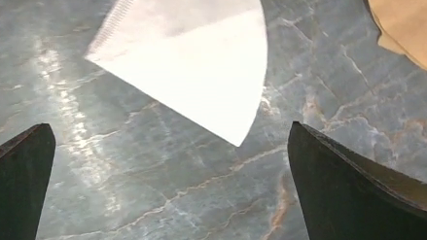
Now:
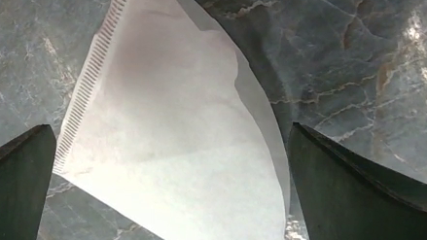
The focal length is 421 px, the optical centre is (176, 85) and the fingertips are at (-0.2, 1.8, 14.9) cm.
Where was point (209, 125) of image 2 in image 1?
[227, 2]
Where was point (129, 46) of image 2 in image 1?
out of view
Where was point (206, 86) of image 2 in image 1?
out of view
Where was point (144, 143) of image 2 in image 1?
[176, 21]
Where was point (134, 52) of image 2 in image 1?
out of view
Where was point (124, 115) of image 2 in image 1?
[163, 2]
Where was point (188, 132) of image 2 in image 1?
[212, 8]
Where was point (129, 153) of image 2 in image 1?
[163, 30]
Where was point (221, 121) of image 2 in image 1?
out of view
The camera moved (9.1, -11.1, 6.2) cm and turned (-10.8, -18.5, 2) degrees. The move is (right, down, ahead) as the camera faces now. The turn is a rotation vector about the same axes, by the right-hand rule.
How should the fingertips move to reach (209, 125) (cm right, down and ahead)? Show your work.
Same point in image 1: (227, 2)
Lens distortion: small
Corrected for the turn = (227, 2) rotated by (10.8, 18.5, -2) degrees = (379, -103)
Parallax in y = -103 − 125 = -228 px
Pixels from centre = -103 − 85 = -188 px
Depth = (focal length × move down − pixels from centre × move ahead) ÷ parallax = (421 × (-11.1) − (-188) × 6.2) ÷ (-228) = (-4673.1 − (-1165.6)) ÷ (-228) = -3507.5 ÷ (-228) = 15.4 cm
Right of the camera = (x − centre x) × depth ÷ focal length = (209 − 176) × 15.4 ÷ 421 = 1.2 cm
Down from the camera = (y − centre y) × depth ÷ focal length = (125 − 85) × 15.4 ÷ 421 = 1.5 cm
Offset = (right, down, depth) − fingertips = (1.2, 1.5, 15.4) − (-0.2, 1.8, 14.9) = (1.4, -0.3, 0.5) cm
Between the fingers? yes
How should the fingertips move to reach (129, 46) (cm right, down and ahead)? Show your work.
Same point in image 1: out of view, so can't triangulate
Depth ≈ 16.0 cm
Right of the camera = (x − centre x) × depth ÷ focal length = (129 − 176) × 16.0 ÷ 421 = -1.8 cm
Down from the camera = (y − centre y) × depth ÷ focal length = (46 − 85) × 16.0 ÷ 421 = -1.5 cm
Offset = (right, down, depth) − fingertips = (-1.8, -1.5, 16.0) − (-0.2, 1.8, 14.9) = (-1.6, -3.3, 1.1) cm
Between the fingers? no
